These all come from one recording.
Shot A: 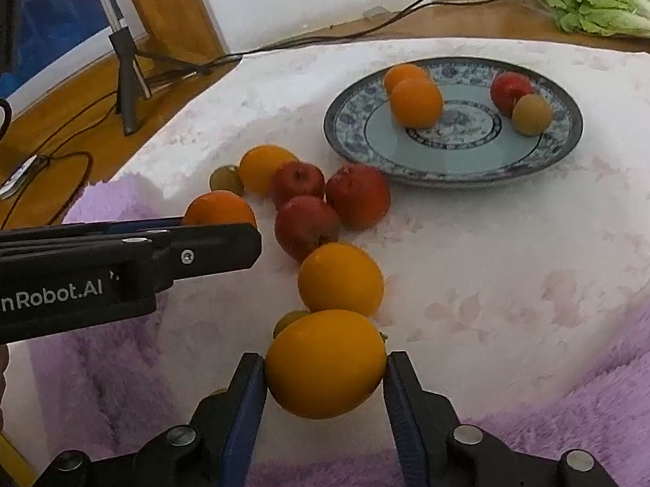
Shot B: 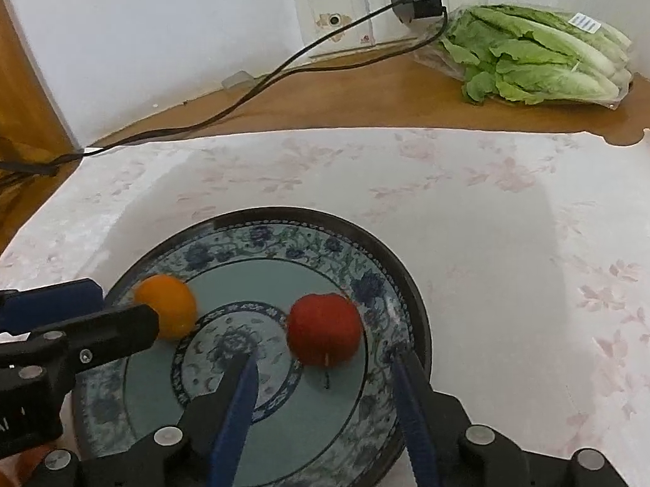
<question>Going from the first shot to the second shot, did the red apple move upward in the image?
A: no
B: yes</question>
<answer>A</answer>
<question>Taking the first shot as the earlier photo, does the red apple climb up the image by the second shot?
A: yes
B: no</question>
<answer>B</answer>
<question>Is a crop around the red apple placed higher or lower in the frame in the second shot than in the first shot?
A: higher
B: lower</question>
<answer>B</answer>
